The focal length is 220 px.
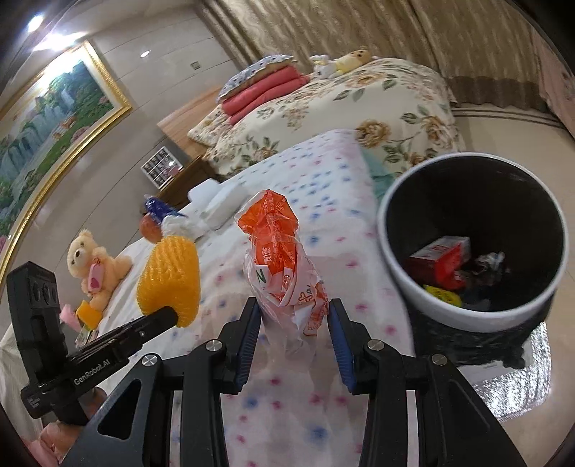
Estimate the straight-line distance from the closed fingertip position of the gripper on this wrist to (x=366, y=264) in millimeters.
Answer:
62

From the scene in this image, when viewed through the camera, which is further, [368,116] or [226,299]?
[368,116]

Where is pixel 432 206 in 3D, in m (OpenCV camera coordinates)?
(0.176, -0.051, 0.235)

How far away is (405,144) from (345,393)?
80.4 cm

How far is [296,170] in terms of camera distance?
30.9 centimetres

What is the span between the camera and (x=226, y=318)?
0.186 m

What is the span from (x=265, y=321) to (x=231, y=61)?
104.86 inches

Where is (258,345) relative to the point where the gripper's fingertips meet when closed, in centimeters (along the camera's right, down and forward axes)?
(-2.6, 3.6, 2.2)

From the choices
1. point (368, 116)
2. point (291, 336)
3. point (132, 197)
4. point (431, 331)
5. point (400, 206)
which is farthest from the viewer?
point (132, 197)

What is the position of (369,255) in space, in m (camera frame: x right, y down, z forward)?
(0.057, 0.006, 0.158)

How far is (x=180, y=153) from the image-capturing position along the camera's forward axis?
145.0cm

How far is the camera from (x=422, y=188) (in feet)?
0.728

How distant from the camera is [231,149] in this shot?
1234 millimetres

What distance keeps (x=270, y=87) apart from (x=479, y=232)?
135.8 centimetres

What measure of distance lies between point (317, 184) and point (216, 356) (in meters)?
0.225

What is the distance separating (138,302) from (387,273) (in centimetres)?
19.7

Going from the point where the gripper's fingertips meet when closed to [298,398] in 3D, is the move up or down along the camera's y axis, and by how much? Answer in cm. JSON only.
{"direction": "down", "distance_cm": 5.4}

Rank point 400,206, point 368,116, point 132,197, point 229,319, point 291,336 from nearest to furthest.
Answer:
point 291,336 < point 229,319 < point 400,206 < point 368,116 < point 132,197

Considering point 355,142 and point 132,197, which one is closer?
point 355,142

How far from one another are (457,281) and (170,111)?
207.9cm

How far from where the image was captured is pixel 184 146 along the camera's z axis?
1402 mm

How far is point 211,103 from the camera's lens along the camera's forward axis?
1544 millimetres

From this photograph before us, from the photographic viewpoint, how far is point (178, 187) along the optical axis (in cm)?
125.8

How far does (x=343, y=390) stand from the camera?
0.102 metres

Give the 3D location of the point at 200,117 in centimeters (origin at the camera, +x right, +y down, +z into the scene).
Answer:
(-75.4, -105.9, 147.8)

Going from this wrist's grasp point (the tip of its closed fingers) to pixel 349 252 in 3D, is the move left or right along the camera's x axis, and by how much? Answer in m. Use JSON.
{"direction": "right", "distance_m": 0.043}

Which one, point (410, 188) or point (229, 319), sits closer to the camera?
point (229, 319)
